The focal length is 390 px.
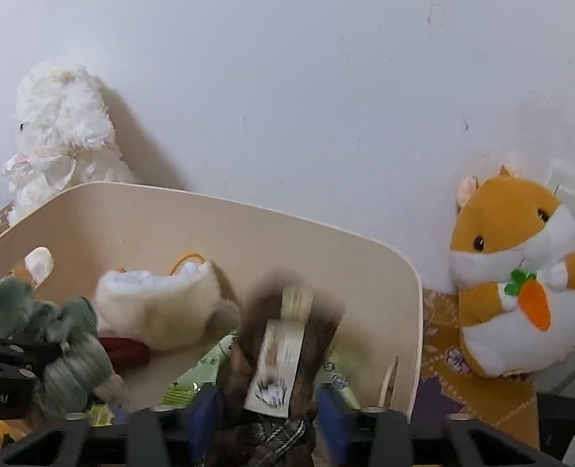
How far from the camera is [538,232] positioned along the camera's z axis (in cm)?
25.2

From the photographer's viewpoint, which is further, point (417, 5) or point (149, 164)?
point (149, 164)

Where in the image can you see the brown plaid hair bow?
[276, 353]

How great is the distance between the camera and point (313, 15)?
0.295m

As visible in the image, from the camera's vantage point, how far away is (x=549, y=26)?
236 mm

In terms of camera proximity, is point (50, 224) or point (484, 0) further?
point (50, 224)

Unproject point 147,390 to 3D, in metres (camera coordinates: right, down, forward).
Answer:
(-0.109, 0.118, 0.276)

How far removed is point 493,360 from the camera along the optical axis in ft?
0.931

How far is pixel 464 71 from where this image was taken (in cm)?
28.5

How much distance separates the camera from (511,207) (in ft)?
0.874

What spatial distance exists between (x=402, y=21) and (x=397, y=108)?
76mm

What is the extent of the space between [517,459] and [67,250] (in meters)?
0.349

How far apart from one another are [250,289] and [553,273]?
239 millimetres

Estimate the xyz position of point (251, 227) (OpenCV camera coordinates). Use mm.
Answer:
(-26, -4, 289)

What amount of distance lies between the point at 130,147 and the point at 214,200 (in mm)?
188

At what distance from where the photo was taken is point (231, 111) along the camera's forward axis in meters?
0.363

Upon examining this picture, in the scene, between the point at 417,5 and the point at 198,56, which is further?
the point at 198,56

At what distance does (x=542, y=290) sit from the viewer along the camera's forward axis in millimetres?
254
